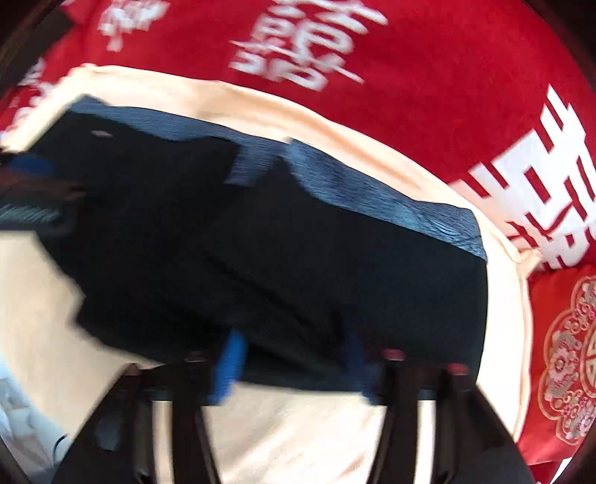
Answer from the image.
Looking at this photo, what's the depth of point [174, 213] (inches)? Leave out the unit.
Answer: 5.2
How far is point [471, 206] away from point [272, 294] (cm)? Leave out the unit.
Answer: 29.5
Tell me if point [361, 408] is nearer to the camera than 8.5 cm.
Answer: Nope
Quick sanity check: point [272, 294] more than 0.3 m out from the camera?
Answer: Nope
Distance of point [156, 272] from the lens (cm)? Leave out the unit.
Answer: 11.6
